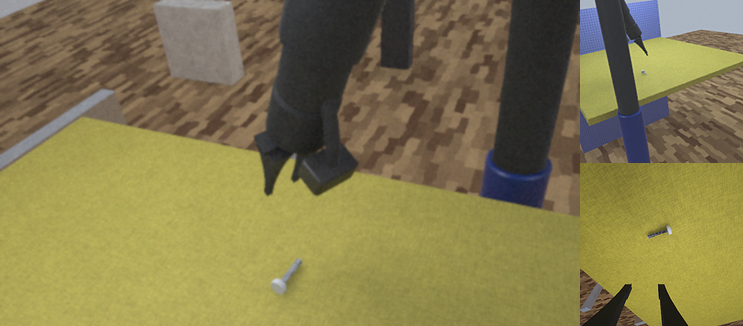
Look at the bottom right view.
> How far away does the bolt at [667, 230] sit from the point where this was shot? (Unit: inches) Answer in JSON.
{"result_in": 7.2}
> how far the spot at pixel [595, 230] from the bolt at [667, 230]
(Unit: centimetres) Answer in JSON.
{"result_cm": 15.4}
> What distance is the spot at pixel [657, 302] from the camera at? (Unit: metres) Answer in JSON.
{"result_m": 0.321}
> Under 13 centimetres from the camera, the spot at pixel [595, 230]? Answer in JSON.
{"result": false}
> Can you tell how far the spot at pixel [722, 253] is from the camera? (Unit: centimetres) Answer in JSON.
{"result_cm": 24.4}
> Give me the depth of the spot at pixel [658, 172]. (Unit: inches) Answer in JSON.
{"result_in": 5.7}
